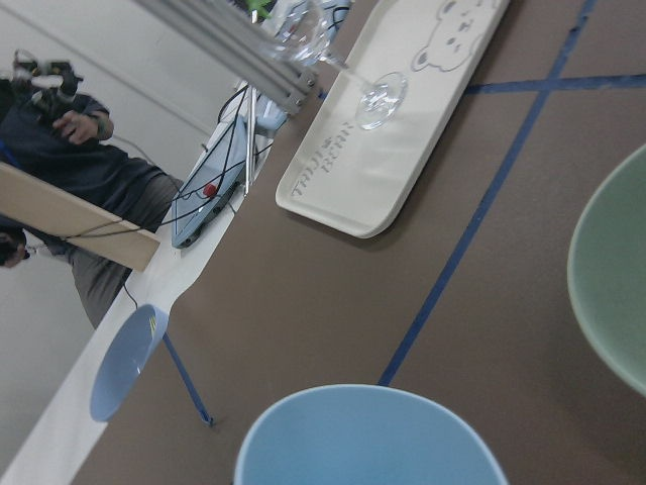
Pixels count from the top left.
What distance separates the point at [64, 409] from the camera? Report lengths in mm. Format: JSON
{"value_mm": 1158}
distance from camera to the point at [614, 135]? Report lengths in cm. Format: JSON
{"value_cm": 28.9}
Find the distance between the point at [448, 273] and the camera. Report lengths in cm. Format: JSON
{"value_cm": 33.9}
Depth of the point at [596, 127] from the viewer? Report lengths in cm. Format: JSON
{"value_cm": 30.1}
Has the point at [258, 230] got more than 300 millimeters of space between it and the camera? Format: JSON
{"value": true}
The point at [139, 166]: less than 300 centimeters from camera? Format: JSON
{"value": true}
